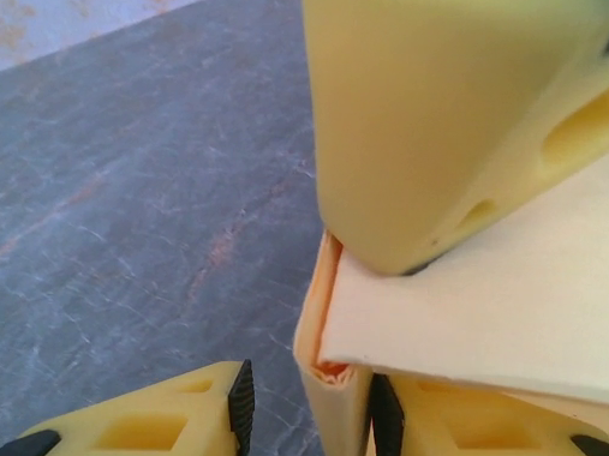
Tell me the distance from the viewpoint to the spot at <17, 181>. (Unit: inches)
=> 11 inches
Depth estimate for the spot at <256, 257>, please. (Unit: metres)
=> 0.20 metres
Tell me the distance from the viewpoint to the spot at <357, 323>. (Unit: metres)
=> 0.07 metres
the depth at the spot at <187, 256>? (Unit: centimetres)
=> 21 centimetres
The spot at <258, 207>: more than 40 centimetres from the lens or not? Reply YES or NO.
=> NO
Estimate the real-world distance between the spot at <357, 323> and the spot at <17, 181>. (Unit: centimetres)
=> 28 centimetres
